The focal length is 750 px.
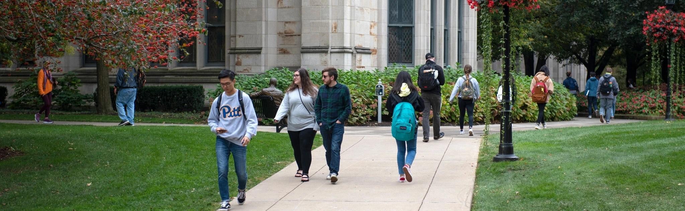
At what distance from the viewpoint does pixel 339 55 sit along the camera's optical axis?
828 inches

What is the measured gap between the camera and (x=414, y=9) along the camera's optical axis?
22.5m

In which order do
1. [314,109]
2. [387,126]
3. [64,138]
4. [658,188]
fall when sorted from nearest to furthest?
[658,188], [314,109], [64,138], [387,126]

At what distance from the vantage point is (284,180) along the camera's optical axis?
9.94 m

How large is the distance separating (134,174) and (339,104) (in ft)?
9.63

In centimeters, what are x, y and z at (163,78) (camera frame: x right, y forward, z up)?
(-578, 2412, 87)

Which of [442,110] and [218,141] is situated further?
[442,110]

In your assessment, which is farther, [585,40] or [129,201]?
[585,40]

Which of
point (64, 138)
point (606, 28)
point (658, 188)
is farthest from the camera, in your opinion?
point (606, 28)

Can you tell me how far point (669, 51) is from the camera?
22219 millimetres

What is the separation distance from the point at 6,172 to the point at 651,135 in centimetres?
1064

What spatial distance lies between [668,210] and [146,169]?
663 cm

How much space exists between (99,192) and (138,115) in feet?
40.7

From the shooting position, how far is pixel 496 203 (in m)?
7.89

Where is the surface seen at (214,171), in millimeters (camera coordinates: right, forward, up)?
(-1793, 10453, -927)

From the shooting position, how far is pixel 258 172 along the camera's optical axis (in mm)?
10672

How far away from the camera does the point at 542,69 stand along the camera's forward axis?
1700cm

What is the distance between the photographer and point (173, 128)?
49.6ft

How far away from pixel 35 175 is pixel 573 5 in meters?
24.2

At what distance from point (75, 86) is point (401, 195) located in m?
18.7

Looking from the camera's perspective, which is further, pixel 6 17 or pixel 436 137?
pixel 436 137

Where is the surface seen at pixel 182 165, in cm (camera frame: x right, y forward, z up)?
(-229, 1071, -87)

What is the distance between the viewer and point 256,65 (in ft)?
72.6
